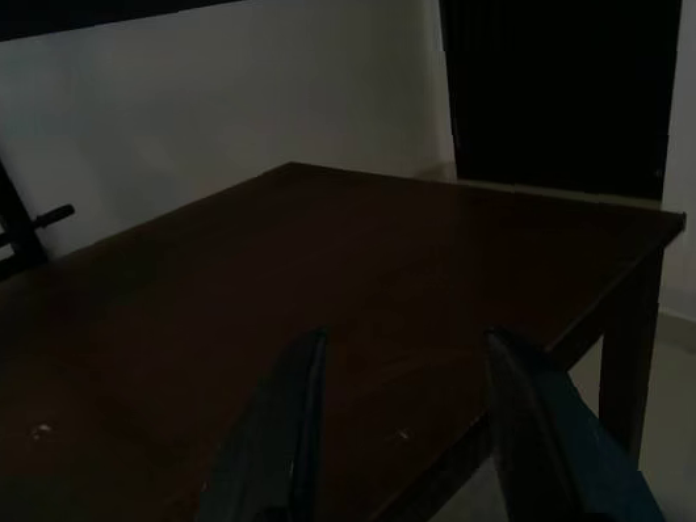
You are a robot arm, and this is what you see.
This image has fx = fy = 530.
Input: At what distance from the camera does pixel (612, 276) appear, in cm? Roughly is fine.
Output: The depth is 42 centimeters.
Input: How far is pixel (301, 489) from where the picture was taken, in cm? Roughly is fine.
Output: Somewhere near 7 centimeters.
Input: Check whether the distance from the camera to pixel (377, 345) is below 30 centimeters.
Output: no
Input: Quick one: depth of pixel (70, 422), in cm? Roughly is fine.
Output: Estimated at 39 centimeters.
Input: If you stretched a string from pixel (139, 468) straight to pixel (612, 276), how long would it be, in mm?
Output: Best guess: 371 millimeters.
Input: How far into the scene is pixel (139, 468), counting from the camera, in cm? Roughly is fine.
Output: It's 33 centimeters away.
